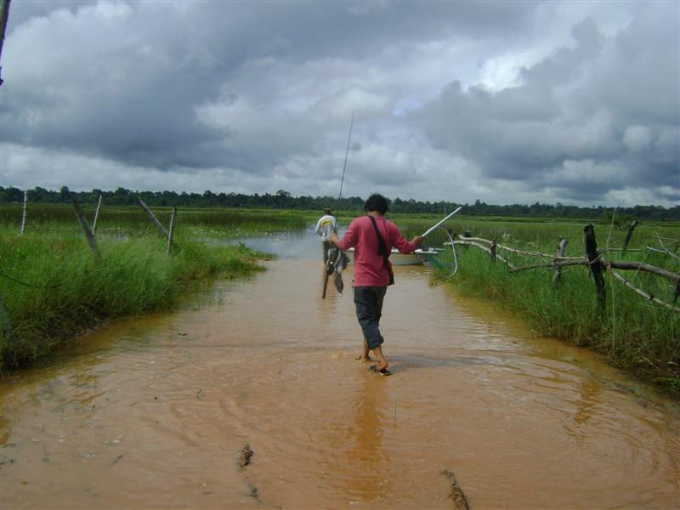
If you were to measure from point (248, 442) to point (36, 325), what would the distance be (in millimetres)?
3462

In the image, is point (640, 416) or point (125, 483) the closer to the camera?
point (125, 483)

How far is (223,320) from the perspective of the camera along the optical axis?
8039mm

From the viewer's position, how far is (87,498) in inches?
122

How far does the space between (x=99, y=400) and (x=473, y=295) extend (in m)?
8.32

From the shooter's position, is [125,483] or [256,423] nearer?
[125,483]

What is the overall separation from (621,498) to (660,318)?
116 inches

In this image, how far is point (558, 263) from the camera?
7.70m

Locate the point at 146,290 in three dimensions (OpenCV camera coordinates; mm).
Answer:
(-3106, 567, 8375)

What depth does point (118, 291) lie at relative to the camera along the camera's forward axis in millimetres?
7738

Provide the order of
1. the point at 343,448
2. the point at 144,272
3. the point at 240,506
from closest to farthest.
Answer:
the point at 240,506
the point at 343,448
the point at 144,272

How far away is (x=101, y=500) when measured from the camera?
3.08m

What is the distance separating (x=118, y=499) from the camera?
3094 mm

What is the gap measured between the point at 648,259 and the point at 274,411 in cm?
575

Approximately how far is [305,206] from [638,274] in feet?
244

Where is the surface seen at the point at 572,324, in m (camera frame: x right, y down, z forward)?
(3.14, 0.93, 7.04)

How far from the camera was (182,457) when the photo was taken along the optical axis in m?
3.62

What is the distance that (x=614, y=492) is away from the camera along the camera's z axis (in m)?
3.36

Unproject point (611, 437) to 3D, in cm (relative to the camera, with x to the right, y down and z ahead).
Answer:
(218, 146, 418)

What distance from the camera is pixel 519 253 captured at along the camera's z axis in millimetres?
9656

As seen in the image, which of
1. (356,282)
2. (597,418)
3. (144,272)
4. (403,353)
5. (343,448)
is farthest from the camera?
(144,272)

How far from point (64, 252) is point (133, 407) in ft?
15.0

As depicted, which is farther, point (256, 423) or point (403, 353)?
point (403, 353)
